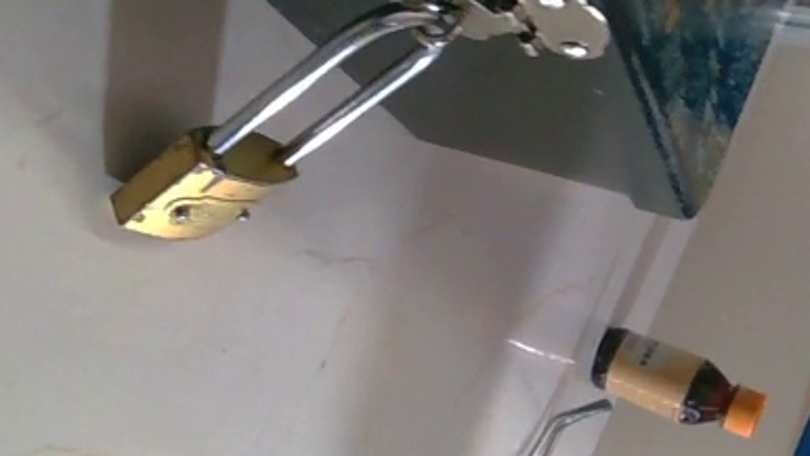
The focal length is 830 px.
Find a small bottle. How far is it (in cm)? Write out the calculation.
Position in the image: (643, 370)
Edge pixels: (665, 415), (690, 353)
Apparent size = sqrt((690 - 665)^2 + (415 - 353)^2) = 67 px
Actual size ≈ 4.2 cm
Distance from the camera = focal length * actual size / apparent size = 830 * 4.2 / 67 = 52.0 cm
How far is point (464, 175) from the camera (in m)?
0.30
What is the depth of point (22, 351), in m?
0.16
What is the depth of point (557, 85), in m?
0.16
